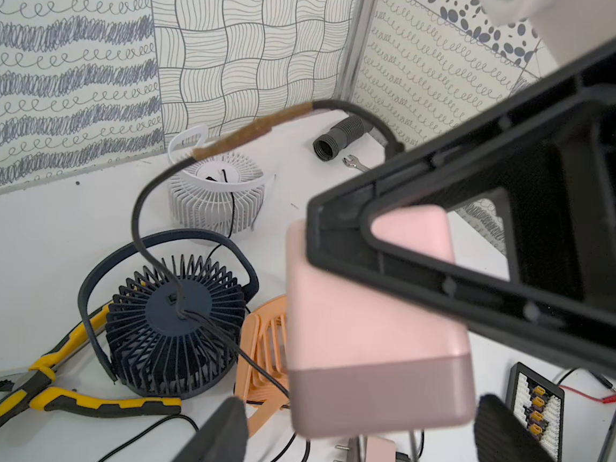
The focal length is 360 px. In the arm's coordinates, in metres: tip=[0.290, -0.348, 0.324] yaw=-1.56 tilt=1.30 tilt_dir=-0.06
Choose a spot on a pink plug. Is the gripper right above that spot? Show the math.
Pink plug: pixel (372, 333)
Spot straight below the gripper: (362, 415)
Offset right in the image ≈ -0.005 m, after correcting for the viewing angle (in raw pixels, the point is right of the landing spot)
Offset up in the image ≈ 0.005 m
Image right, in the arm's axes = (cos(yaw), sin(yaw)) = (cos(-1.56), sin(-1.56)) = (0.011, -1.000)
Image up, in the arm's axes = (-sin(yaw), cos(yaw)) = (1.000, 0.011)
Move = offset right × image right + offset up × image up = -0.005 × (0.011, -1.000) + 0.005 × (1.000, 0.011) = (0.005, 0.005) m
Target = tip + move = (0.290, -0.348) + (0.005, 0.005) = (0.295, -0.343) m
Distance to move = √(0.005² + 0.005²) = 0.007 m
Lined up (within 0.02 m)? 0.007 < 0.02, so yes
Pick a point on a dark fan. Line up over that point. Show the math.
Dark fan: pixel (175, 321)
Spot straight below the gripper: (362, 415)
Offset right in the image ≈ -0.123 m
Offset up in the image ≈ 0.153 m
Image right, in the arm's axes = (cos(yaw), sin(yaw)) = (cos(-1.56), sin(-1.56)) = (0.011, -1.000)
Image up, in the arm's axes = (-sin(yaw), cos(yaw)) = (1.000, 0.011)
Move = offset right × image right + offset up × image up = -0.123 × (0.011, -1.000) + 0.153 × (1.000, 0.011) = (0.152, 0.125) m
Target = tip + move = (0.290, -0.348) + (0.152, 0.125) = (0.442, -0.223) m
Distance to move = √(0.152² + 0.125²) = 0.197 m
Lined up already (within 0.02 m)? 0.197 ≥ 0.02, so no
